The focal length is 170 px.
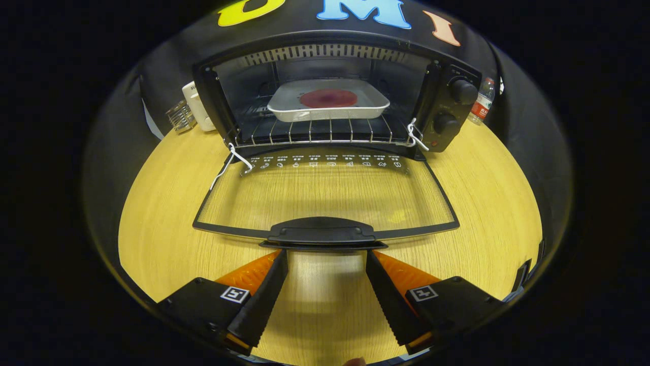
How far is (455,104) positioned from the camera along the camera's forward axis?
13.1 cm

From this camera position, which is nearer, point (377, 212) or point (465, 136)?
point (377, 212)

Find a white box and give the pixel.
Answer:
[199,108]

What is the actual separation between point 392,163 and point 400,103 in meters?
0.107

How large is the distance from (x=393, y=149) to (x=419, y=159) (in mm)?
38

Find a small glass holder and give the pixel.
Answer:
(180,118)

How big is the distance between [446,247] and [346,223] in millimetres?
137

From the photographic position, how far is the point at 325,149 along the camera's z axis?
8.84 inches

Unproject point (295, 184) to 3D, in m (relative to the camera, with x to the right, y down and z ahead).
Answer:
(-0.041, -0.007, 0.197)

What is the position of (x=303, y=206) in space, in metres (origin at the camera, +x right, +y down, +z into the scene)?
(-0.028, 0.022, 0.183)

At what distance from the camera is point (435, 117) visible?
0.158m

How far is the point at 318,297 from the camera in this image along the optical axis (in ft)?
0.428

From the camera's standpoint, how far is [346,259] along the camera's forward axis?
152 mm

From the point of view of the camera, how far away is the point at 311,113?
16.4 centimetres

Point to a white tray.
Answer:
(327, 108)

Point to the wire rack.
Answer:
[315, 133]

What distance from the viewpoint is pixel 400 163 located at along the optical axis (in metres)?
0.215

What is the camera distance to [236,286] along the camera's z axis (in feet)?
0.247

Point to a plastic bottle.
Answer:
(480, 104)

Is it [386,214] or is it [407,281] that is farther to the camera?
[386,214]

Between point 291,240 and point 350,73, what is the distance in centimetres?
42.6

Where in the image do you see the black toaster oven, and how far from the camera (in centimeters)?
(452,109), 14.0 centimeters

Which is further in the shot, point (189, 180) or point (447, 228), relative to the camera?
point (189, 180)
